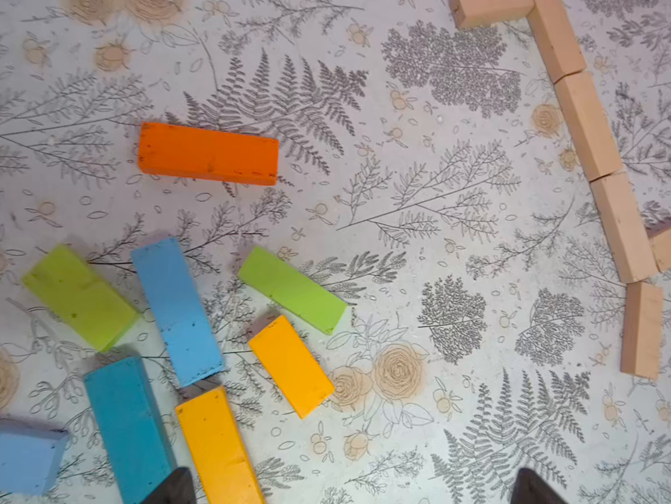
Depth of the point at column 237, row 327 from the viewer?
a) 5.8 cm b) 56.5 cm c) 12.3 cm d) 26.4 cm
d
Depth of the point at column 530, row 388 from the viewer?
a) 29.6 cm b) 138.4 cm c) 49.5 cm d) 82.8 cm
a
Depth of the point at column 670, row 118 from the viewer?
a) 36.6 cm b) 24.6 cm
a
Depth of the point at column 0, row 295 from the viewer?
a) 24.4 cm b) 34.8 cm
a
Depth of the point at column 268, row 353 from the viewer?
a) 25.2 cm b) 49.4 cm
a
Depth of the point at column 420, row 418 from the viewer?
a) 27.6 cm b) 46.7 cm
a
